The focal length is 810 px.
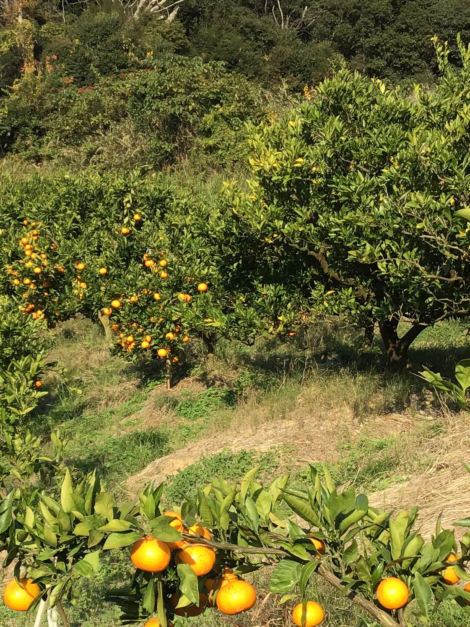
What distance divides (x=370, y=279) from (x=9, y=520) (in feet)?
15.9

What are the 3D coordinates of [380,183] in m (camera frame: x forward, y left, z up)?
(5.77, -0.97, 0.85)

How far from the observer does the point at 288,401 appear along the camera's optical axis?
6.73m

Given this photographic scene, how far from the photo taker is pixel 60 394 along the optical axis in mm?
8348

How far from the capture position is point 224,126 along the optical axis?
55.9 ft

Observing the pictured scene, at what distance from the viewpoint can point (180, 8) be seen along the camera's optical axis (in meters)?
26.7

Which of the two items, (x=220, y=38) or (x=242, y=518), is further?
(x=220, y=38)

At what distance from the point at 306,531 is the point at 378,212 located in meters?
4.11

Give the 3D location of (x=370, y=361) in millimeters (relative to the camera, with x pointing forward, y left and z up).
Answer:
(7326, -1194, -439)

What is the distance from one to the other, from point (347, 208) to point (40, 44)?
2064 centimetres

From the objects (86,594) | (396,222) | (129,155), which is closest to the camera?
(86,594)

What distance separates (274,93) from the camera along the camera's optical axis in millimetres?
20699

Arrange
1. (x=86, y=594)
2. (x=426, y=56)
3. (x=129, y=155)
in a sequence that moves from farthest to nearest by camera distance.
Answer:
(x=426, y=56)
(x=129, y=155)
(x=86, y=594)

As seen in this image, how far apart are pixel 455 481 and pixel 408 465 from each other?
17.6 inches

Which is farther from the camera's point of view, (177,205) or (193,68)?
(193,68)

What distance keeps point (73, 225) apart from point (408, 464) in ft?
20.8

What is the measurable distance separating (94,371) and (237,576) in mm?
7777

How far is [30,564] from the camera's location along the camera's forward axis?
1.61 m

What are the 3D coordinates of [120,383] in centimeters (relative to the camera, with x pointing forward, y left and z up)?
(862, 123, -75)

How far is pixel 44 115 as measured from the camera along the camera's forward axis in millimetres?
20824

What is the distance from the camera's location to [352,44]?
24.3 metres

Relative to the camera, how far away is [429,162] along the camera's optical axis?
18.2ft

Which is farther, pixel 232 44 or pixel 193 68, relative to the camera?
pixel 232 44
